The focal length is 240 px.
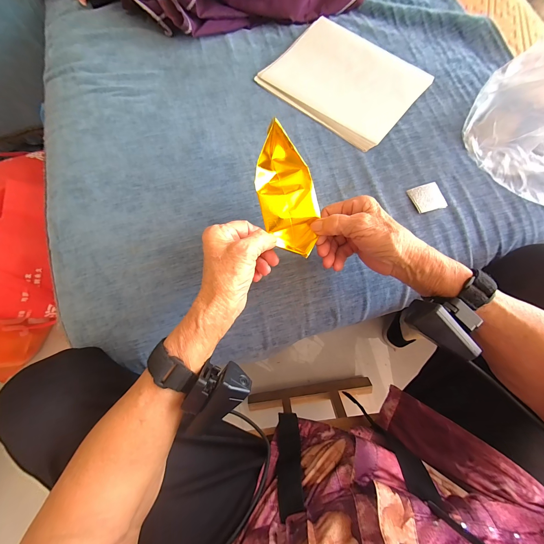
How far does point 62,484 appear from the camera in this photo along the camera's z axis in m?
0.189

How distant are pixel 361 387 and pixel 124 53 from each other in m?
0.921

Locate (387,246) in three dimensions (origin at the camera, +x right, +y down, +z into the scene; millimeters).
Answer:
(117, -26, 242)

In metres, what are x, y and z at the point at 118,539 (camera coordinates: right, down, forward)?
(-0.124, 0.216, 0.192)

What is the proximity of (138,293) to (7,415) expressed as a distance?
16.6cm

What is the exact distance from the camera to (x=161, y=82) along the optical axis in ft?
1.436

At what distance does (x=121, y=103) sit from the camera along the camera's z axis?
41.8 cm

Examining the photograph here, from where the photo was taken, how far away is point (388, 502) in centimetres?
18.5

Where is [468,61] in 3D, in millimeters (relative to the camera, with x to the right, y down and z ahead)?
(355, -381, 431)

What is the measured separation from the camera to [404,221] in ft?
1.144

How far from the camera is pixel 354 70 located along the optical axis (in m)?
0.427

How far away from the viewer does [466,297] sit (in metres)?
0.235

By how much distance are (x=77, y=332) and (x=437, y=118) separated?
0.660 metres

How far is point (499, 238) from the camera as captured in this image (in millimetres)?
338

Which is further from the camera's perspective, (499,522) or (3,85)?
(3,85)

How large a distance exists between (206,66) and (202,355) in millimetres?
520

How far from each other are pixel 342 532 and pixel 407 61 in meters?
0.682

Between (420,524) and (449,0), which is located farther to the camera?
(449,0)

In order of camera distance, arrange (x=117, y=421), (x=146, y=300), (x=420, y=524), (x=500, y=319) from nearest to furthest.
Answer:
(x=420, y=524)
(x=117, y=421)
(x=500, y=319)
(x=146, y=300)

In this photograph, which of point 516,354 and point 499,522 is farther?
point 516,354

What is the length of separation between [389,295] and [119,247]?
0.396m

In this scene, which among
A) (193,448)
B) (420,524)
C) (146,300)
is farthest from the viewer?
(146,300)

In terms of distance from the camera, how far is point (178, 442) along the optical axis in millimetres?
276
